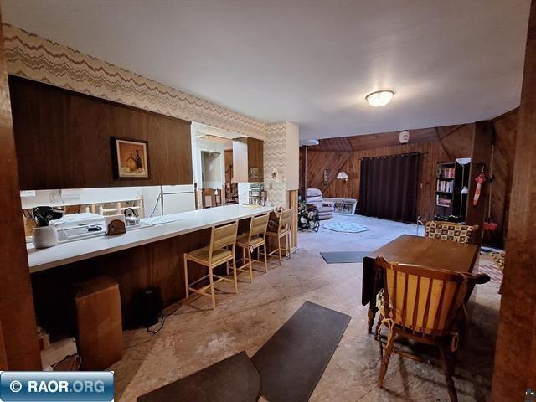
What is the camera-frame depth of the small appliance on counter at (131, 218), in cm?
246.4
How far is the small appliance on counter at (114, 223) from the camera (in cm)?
207.0
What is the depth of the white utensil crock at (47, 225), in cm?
169.1
